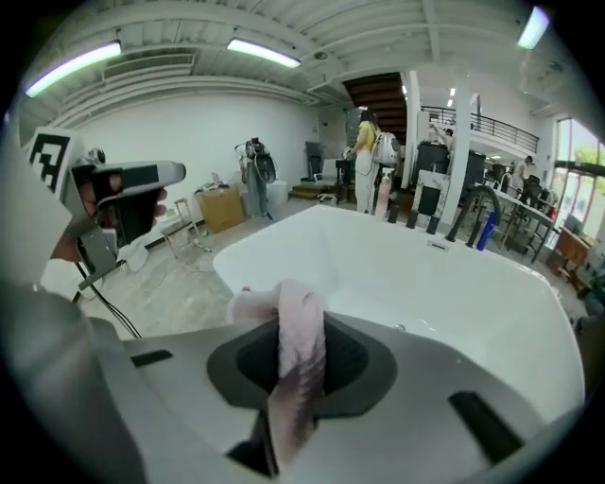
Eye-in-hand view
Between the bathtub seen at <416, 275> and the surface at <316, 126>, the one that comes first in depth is the bathtub seen at <416, 275>.
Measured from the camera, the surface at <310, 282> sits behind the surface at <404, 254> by 0.156 metres.
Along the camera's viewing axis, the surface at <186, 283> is 1.159 metres out.
